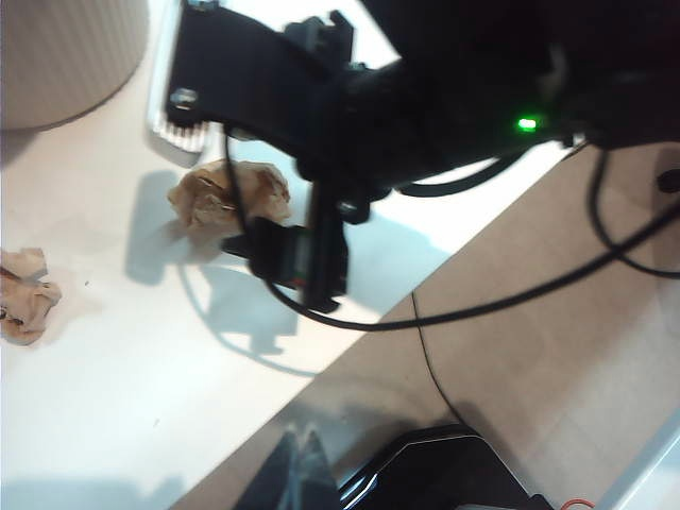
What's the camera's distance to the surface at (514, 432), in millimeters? It's about 1107 mm away.
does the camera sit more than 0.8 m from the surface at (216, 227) No.
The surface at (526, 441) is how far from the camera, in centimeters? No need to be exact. It's 111 cm away.
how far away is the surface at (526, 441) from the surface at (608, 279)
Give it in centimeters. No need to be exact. About 48 cm.
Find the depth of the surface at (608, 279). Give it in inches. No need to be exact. It's about 50 in away.
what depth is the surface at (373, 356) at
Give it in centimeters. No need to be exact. The depth is 109 cm.
